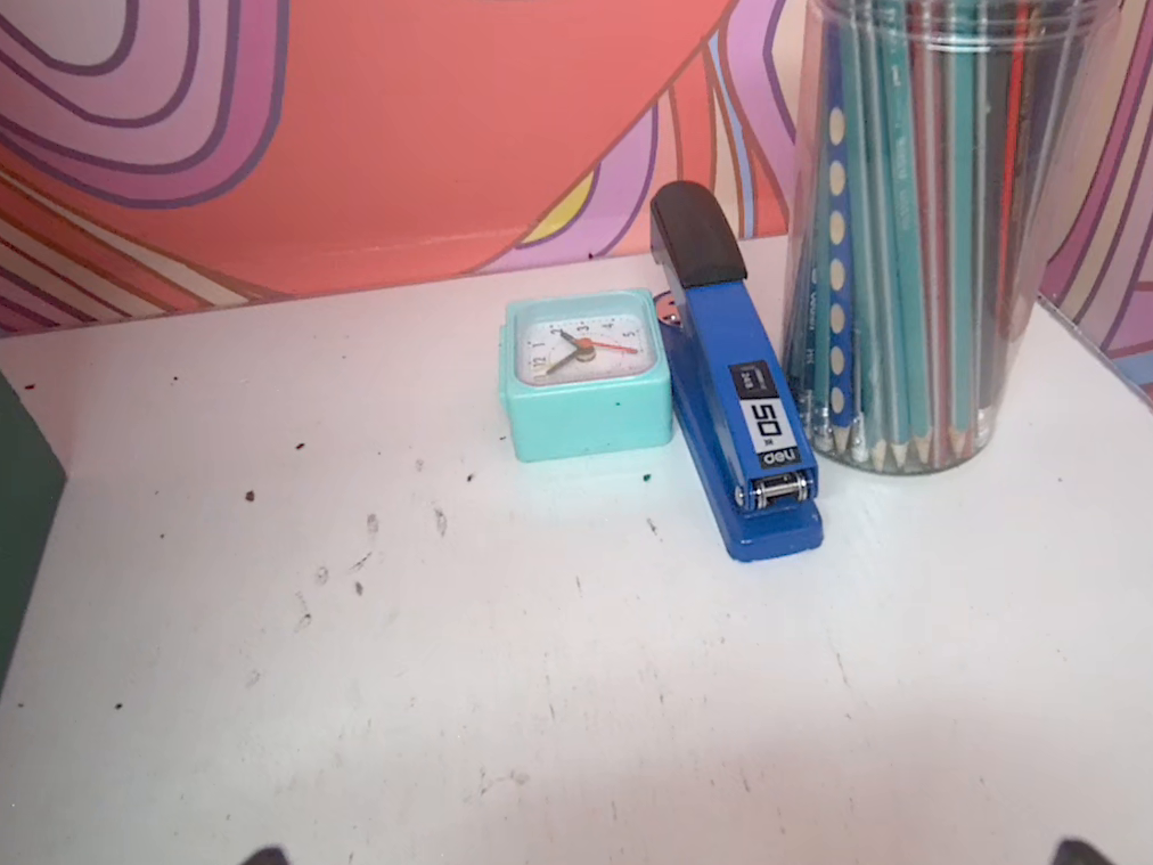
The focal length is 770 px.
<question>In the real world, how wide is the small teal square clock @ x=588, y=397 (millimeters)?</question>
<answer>62 millimeters</answer>
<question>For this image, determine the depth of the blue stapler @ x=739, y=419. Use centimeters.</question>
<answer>25.5 centimeters</answer>
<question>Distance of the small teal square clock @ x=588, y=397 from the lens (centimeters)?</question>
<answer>28.3 centimeters</answer>
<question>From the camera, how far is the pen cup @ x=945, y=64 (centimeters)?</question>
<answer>20.4 centimeters</answer>
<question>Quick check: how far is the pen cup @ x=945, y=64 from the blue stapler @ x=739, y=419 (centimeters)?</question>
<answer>11.3 centimeters</answer>
